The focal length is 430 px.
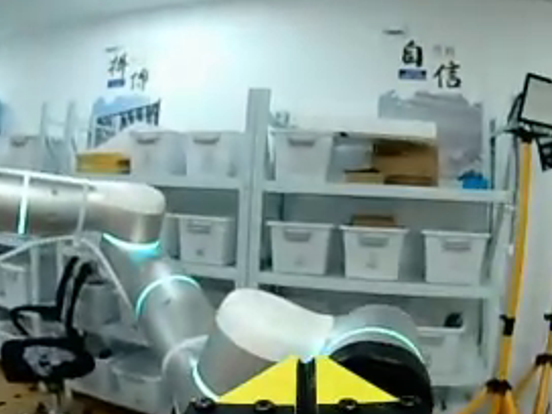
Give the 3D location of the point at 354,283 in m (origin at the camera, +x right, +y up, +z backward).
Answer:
(0.333, -0.327, -1.801)

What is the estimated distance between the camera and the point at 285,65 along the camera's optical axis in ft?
8.083

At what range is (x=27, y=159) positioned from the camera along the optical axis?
2.329 metres

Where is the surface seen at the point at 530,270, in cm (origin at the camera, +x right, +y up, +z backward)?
(136.1, -34.9, -199.4)

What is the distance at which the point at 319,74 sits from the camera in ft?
7.885

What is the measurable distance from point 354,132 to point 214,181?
689 mm

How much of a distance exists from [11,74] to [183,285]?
12.093 ft

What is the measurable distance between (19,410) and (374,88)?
2.793 metres

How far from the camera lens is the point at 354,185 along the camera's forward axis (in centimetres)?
180.9

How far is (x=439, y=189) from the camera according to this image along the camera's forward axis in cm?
171.3

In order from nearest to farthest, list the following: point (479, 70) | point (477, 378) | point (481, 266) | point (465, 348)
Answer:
1. point (477, 378)
2. point (481, 266)
3. point (465, 348)
4. point (479, 70)

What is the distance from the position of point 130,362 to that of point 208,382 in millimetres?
2096

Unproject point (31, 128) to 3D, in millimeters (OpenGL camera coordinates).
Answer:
(-1989, 620, -3027)

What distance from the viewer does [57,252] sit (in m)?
2.311

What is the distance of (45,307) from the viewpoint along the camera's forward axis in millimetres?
2027

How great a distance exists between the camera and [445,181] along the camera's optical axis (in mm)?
2174

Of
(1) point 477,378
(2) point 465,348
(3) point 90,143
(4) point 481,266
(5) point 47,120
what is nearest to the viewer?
(1) point 477,378

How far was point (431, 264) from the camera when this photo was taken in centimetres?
173.5

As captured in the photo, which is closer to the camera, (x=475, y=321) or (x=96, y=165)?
(x=475, y=321)

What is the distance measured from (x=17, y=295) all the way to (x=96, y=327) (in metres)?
0.700

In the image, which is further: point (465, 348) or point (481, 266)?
point (465, 348)

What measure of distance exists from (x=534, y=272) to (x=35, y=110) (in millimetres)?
3682

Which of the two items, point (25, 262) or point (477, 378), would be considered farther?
point (25, 262)
